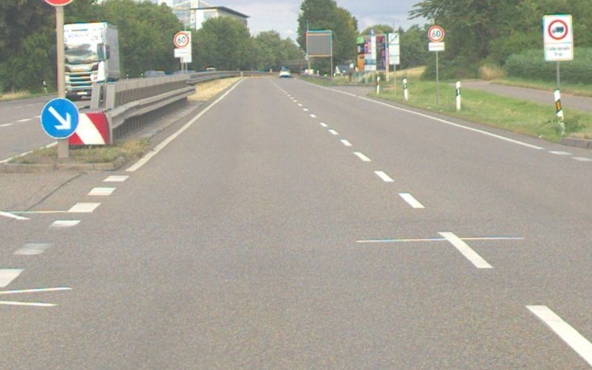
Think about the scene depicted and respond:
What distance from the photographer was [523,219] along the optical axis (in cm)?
2445

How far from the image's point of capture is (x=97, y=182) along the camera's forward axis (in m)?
30.9

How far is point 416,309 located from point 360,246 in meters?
5.43

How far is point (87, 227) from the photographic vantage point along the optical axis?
76.6ft

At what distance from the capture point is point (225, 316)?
1495cm

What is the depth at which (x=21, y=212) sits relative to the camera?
1005 inches

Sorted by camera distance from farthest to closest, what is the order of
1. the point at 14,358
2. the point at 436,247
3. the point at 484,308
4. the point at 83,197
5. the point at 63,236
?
the point at 83,197 → the point at 63,236 → the point at 436,247 → the point at 484,308 → the point at 14,358

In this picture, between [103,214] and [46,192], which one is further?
[46,192]

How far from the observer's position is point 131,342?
13562 mm

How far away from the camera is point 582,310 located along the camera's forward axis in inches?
605

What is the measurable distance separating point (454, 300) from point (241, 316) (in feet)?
5.76

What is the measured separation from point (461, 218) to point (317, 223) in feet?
5.34

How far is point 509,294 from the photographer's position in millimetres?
16380

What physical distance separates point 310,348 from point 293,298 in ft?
9.41

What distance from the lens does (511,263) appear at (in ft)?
62.8

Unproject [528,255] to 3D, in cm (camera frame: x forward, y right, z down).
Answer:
(1991, 189, 57)

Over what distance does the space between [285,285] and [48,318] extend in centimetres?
262

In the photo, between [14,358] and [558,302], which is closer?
[14,358]

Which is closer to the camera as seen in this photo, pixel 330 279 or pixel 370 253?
pixel 330 279

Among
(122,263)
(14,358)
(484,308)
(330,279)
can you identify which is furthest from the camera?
(122,263)

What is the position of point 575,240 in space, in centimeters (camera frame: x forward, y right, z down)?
(2135, 245, 48)

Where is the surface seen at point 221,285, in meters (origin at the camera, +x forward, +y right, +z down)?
(17.01, -0.52, 0.70)

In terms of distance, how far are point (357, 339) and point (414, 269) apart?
16.0 ft
